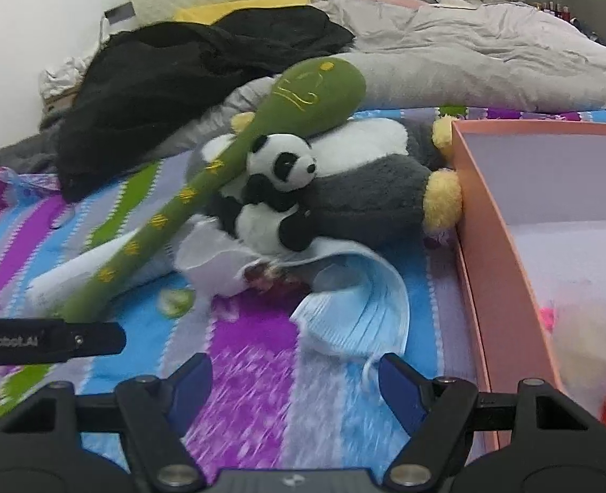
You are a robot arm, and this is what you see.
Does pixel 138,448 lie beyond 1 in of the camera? yes
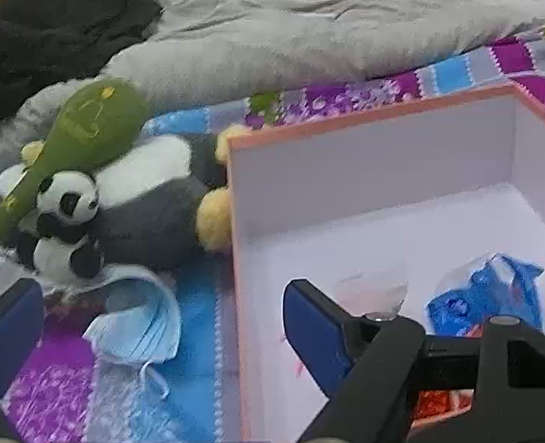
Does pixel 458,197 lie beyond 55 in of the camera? no
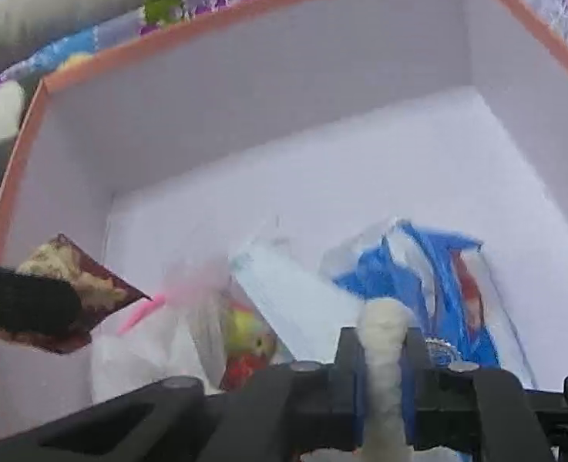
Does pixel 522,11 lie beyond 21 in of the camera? no
